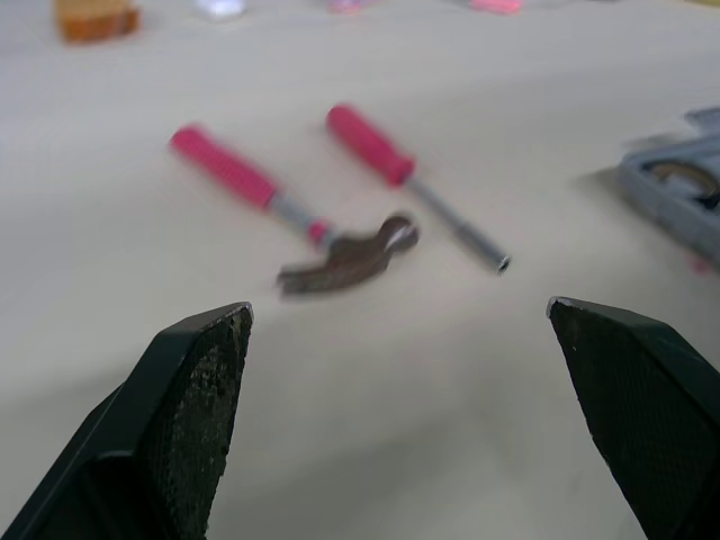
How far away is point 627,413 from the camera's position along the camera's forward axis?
7.6cm

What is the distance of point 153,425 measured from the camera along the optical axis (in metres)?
0.06

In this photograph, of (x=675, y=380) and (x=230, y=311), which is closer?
(x=675, y=380)

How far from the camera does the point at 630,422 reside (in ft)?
0.24

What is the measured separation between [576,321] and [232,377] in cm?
7.3

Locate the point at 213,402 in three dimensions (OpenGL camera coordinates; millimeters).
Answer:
(-27, -23, -78)

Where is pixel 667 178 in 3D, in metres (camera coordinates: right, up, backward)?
(0.189, 0.057, -0.273)

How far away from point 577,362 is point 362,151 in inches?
8.48

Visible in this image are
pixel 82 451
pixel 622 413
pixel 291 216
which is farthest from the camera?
pixel 291 216

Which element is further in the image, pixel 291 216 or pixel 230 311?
pixel 291 216

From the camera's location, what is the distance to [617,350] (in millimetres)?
79

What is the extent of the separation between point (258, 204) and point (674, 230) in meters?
0.23

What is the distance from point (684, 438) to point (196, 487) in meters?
0.07

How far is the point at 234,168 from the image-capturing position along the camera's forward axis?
0.25 m

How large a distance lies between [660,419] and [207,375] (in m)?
0.07

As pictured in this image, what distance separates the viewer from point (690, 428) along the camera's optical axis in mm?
61

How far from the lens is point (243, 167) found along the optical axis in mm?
251

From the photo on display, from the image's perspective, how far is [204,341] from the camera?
0.07 m

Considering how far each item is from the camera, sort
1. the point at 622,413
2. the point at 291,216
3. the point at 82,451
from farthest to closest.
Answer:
the point at 291,216 > the point at 622,413 > the point at 82,451

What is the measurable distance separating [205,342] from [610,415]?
2.91 inches

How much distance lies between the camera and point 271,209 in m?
0.24

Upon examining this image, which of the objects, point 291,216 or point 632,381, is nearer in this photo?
point 632,381

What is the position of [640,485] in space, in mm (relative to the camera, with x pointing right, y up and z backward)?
(46, -36, -72)
